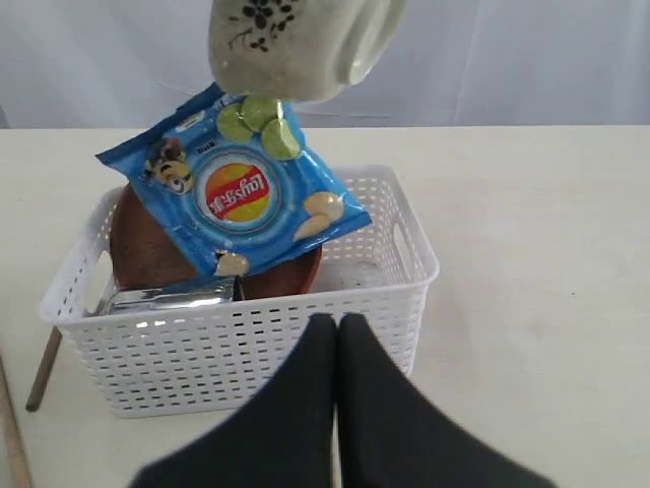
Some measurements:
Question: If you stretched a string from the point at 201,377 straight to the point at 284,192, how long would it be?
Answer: 12.1 cm.

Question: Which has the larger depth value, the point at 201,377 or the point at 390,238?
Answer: The point at 390,238.

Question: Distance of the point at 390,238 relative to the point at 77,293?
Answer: 23.2 cm.

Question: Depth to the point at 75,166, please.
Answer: 62.1 cm.

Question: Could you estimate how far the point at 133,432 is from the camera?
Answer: 31.0 cm.

